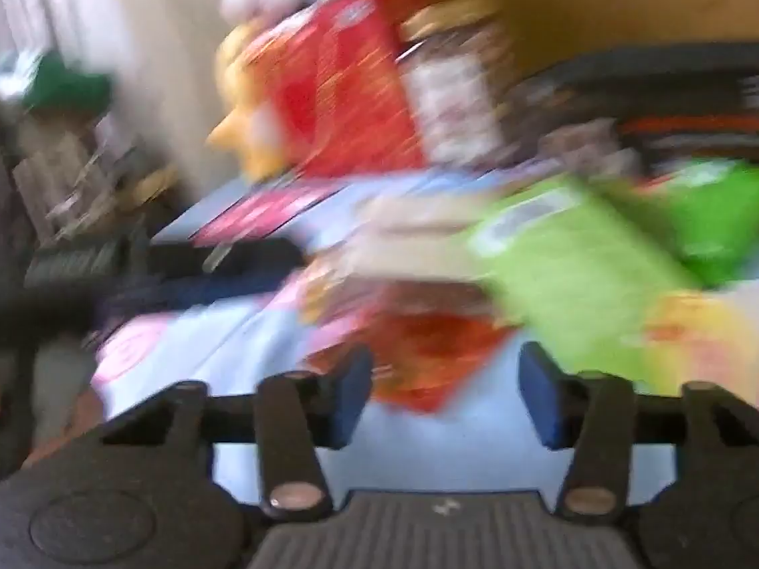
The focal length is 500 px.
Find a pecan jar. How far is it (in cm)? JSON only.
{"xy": [457, 67], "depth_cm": 40.4}
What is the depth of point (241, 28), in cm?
57.0
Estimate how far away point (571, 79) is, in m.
0.285
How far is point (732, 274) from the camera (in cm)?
20.8
